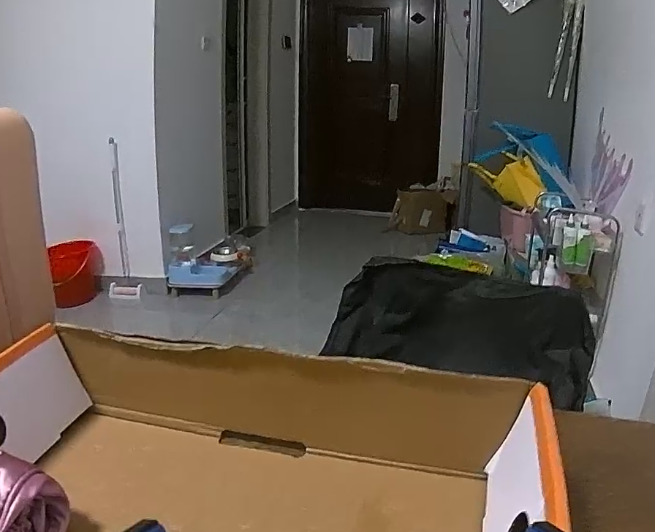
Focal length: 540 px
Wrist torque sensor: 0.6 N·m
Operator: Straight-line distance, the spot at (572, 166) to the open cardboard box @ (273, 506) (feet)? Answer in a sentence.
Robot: A straight line from the spot at (572, 166) to the open cardboard box @ (273, 506) would be 8.4 ft long.
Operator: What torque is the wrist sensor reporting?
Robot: 0.6 N·m
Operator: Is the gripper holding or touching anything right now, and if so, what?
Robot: Nothing that can be seen
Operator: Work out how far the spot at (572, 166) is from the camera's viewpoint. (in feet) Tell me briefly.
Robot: The spot at (572, 166) sits 8.0 ft from the camera.
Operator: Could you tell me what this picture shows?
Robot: It shows a home interior with an open cardboard box in the foreground, a black cover draped over something behind it, assorted household items along the walls, and a dark door at the far end.
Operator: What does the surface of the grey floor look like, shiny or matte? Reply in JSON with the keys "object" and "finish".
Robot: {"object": "floor", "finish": "shiny"}
